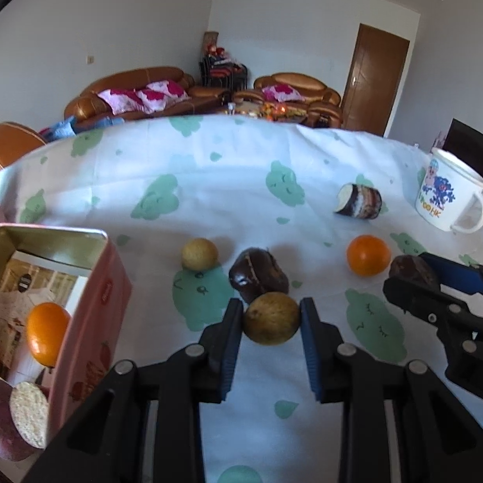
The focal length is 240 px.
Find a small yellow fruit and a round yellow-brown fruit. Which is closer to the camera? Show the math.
Small yellow fruit: at (199, 253), depth ≈ 16.2 cm
Round yellow-brown fruit: at (272, 310), depth ≈ 10.6 cm
Compare the depths: 10.6 < 16.2
Answer: round yellow-brown fruit
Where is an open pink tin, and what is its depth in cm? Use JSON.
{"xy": [93, 310], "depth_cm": 9.7}
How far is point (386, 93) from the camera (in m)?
3.089
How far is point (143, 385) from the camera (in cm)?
6.0
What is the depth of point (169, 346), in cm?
12.6
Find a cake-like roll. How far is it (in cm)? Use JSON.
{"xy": [358, 201], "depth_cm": 23.5}
